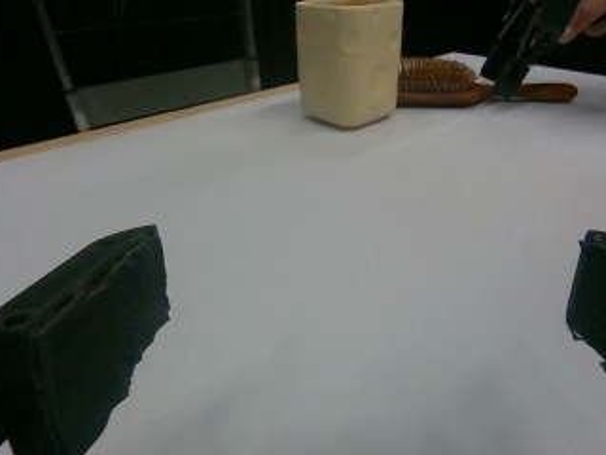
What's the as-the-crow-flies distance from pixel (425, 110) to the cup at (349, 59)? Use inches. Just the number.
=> 5.1
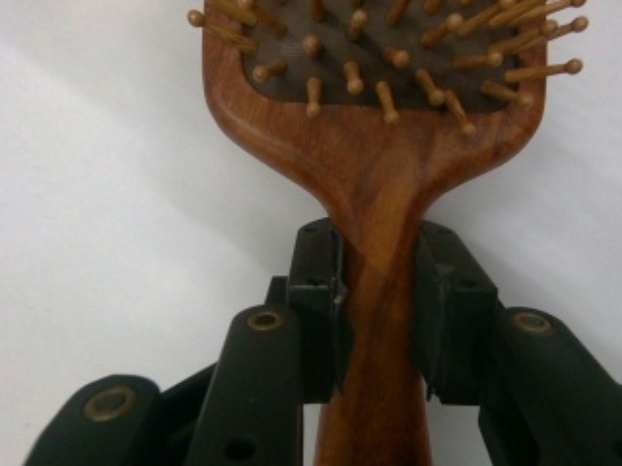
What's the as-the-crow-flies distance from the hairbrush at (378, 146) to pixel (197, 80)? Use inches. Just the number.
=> 3.7
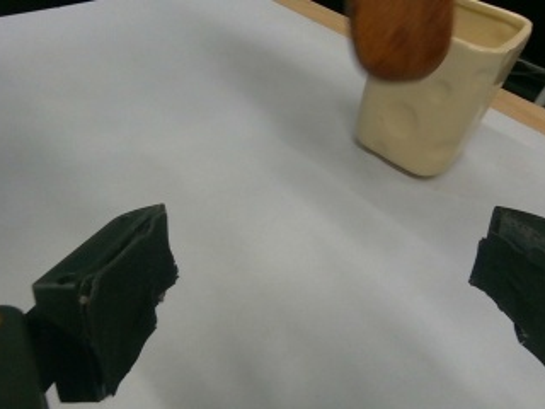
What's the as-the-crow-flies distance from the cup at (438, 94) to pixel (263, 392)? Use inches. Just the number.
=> 8.2
